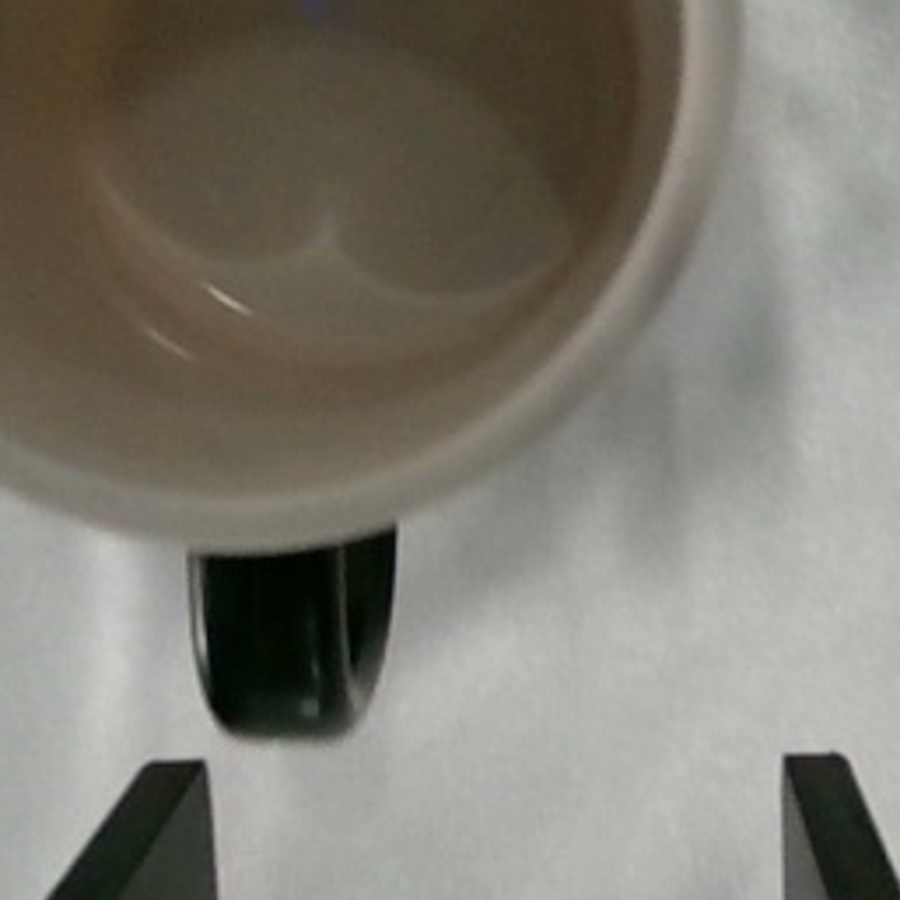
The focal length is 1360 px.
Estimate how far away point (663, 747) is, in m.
0.211
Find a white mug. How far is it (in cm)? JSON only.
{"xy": [208, 22], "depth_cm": 19.8}
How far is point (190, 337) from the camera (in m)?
0.195
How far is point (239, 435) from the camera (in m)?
0.164
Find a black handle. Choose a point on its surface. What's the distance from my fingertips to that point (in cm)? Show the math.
Where the fingertips would meet: pixel (497, 803), depth ≈ 16.4 cm
Black handle: pixel (288, 635), depth ≈ 16.0 cm
Ahead = object depth - fingertip depth = 16.0 - 16.4 = -0.4 cm
Right of the fingertips ≈ -2.4 cm
Down from the fingertips ≈ -2.1 cm
Total distance = √(ahead² + right² + down²) = √((-0.4)² + (-2.4)² + (-2.1)²) = 3.2 cm
